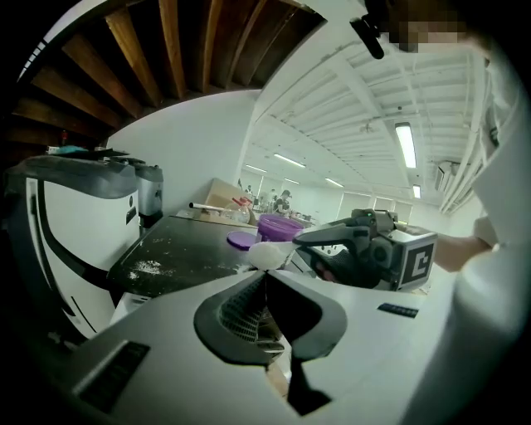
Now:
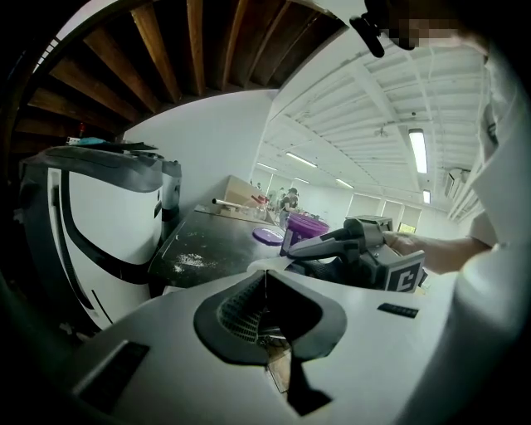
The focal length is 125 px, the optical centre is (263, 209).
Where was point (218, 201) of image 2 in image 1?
[196, 205]
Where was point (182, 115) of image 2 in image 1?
[164, 119]
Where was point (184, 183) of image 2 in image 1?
[166, 187]
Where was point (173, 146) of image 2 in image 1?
[156, 151]
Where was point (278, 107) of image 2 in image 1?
[261, 107]
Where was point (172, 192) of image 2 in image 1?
[153, 197]
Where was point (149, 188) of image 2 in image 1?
[119, 194]
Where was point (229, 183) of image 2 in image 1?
[212, 186]
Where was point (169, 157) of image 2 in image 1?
[150, 162]
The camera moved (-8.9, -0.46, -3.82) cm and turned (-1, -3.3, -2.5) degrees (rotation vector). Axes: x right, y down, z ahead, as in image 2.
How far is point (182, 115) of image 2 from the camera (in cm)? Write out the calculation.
Match in image 1: (164, 119)
Lens distortion: too large to triangulate
Estimated depth: about 108.5 cm
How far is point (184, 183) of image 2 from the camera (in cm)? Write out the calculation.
Match in image 1: (166, 187)
Lens distortion: too large to triangulate
Estimated depth: about 133.9 cm
